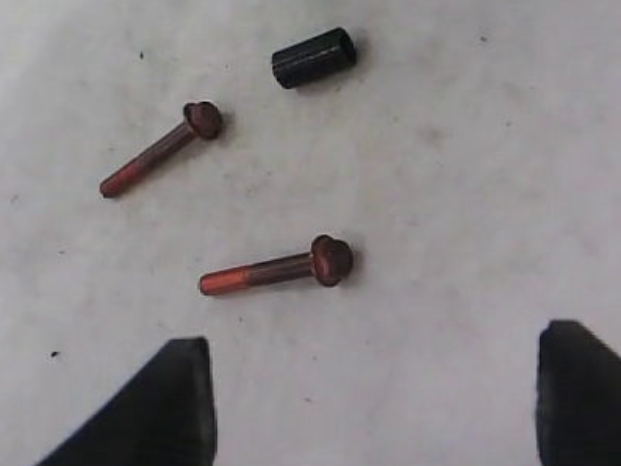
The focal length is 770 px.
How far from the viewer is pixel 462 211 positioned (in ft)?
0.956

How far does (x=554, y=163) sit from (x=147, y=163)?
0.193 metres

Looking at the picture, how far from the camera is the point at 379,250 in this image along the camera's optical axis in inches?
12.10

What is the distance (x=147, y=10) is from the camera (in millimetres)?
405

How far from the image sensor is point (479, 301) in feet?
0.925

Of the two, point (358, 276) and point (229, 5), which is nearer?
point (358, 276)

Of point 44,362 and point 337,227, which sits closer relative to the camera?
point 337,227

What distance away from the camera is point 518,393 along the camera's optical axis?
0.883 ft

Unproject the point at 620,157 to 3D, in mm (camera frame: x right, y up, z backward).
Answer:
(110, 27, -263)

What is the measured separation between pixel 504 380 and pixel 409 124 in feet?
0.352

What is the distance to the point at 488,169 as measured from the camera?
0.946 ft

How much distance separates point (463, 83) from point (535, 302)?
9.1cm

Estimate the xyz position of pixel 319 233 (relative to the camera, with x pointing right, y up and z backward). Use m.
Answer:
(0.004, 0.000, -0.323)

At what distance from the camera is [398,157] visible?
0.310 m

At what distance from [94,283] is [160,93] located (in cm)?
9.9

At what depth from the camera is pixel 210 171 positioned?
0.361 m

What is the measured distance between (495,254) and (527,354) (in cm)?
3.7

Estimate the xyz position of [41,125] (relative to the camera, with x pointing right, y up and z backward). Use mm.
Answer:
(-148, 60, -430)

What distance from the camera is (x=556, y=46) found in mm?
283

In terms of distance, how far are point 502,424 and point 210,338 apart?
0.438ft
